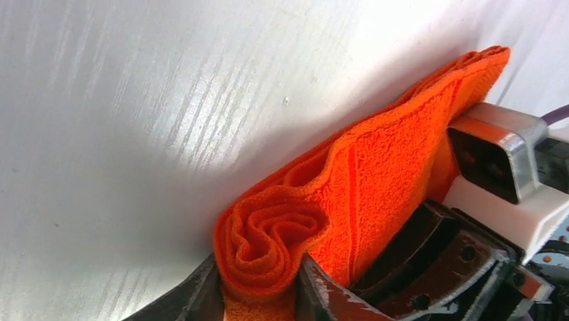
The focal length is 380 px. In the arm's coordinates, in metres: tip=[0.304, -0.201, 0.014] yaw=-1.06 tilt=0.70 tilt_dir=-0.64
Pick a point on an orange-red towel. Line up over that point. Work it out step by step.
Orange-red towel: pixel (331, 206)
Going straight down, the gripper lands at: (244, 244)
Gap right in the picture ≈ 0.035 m
Gap up in the picture ≈ 0.011 m
Picture right, in the arm's axes = (cos(yaw), sin(yaw)) = (cos(-1.06), sin(-1.06)) = (0.489, -0.872)
Picture up, in the arm's axes = (-sin(yaw), cos(yaw)) = (0.872, 0.489)
Move = gap right · picture right + gap up · picture up = 0.035 · (0.489, -0.872) + 0.011 · (0.872, 0.489) = (0.027, -0.025) m
Target = tip + move = (0.304, -0.201) + (0.027, -0.025) = (0.331, -0.226) m
Length of the move = √(0.027² + (-0.025)²) = 0.037 m
Lined up to begin with (within 0.02 m)? 0.037 ≥ 0.02, so no
